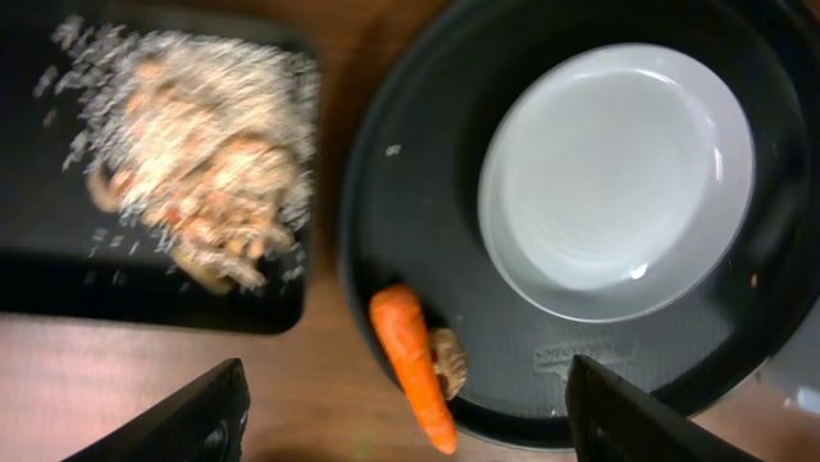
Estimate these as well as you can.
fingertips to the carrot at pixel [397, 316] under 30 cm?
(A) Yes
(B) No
(A) Yes
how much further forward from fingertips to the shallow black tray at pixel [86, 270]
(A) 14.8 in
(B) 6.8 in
(B) 6.8 in
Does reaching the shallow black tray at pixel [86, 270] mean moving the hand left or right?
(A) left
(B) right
(A) left
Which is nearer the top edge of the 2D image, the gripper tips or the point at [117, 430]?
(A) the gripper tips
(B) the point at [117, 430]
(A) the gripper tips
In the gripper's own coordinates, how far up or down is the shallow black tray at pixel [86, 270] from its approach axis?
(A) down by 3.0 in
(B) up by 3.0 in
(A) down by 3.0 in
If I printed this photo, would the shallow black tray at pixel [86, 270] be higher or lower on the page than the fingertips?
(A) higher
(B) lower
(A) higher
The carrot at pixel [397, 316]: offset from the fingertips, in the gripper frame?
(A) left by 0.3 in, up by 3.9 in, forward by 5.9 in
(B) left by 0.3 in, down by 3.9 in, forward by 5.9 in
(B) left by 0.3 in, down by 3.9 in, forward by 5.9 in
